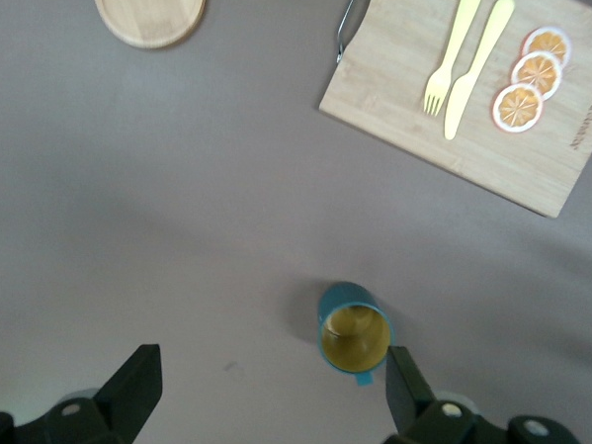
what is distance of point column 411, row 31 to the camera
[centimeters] 45.8 cm, roughly.
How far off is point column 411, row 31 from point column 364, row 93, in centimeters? Straight line: 9.2 cm.
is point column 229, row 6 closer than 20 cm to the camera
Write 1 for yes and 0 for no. 0
